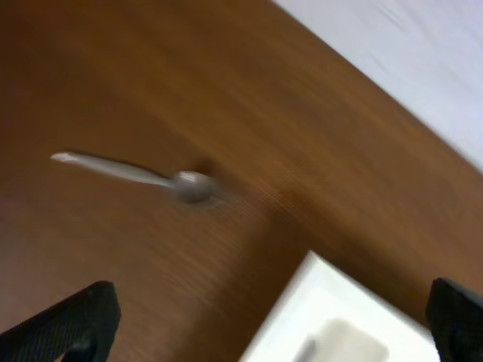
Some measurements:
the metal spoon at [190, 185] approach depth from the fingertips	6.8 inches
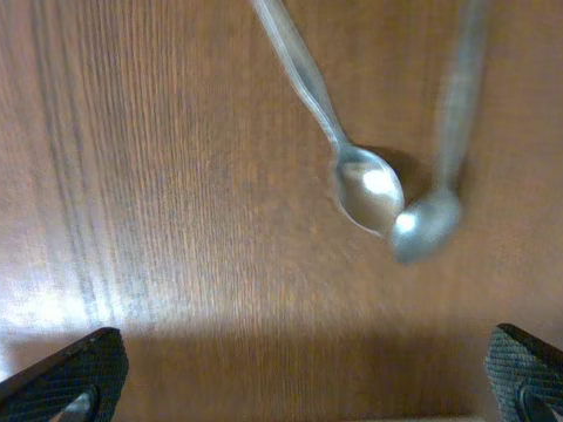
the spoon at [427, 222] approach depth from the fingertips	3.7 inches
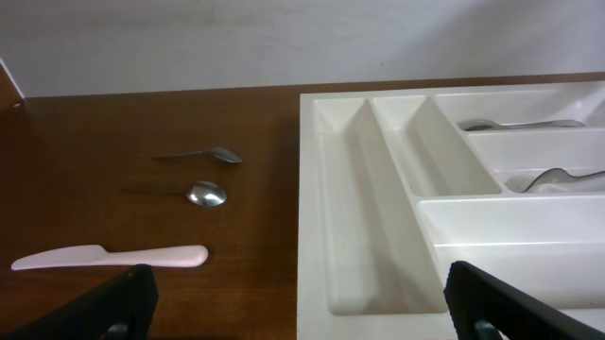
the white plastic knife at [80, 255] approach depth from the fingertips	5.7 inches
